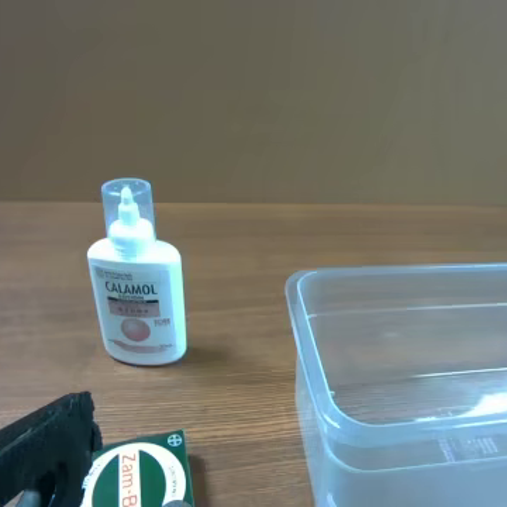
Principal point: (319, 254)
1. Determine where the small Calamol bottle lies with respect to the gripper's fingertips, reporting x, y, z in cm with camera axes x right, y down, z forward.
(-11.7, -2.9, 19.9)
